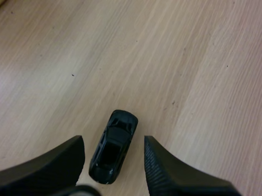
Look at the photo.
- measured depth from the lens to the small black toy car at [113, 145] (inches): 5.5
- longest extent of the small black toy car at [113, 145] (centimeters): 6.7
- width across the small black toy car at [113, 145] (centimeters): 2.6
